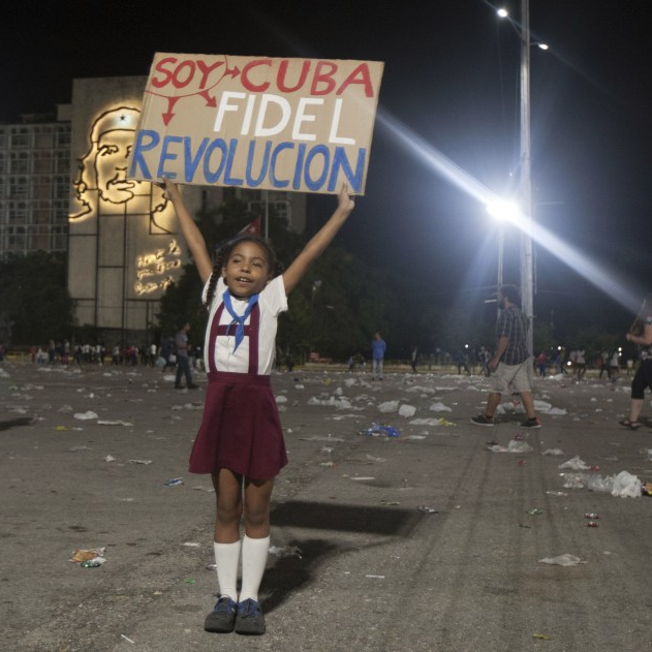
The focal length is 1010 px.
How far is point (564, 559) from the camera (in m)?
4.793
